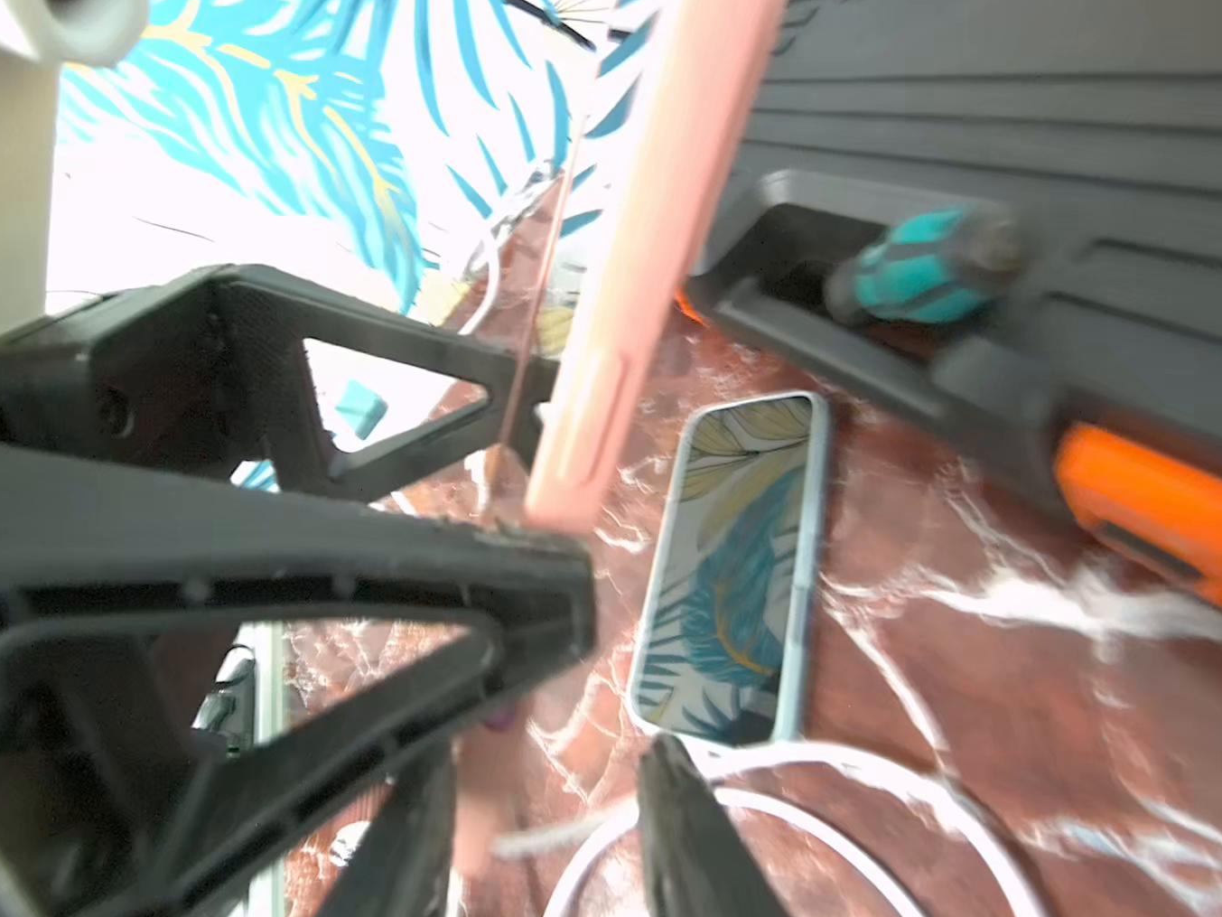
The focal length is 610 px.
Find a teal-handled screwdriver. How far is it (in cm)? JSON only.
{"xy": [946, 261], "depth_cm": 15.3}
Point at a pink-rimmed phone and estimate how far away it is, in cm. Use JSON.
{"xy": [712, 35], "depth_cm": 6.1}
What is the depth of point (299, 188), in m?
0.61
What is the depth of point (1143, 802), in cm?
16.1
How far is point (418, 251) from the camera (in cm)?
68.0
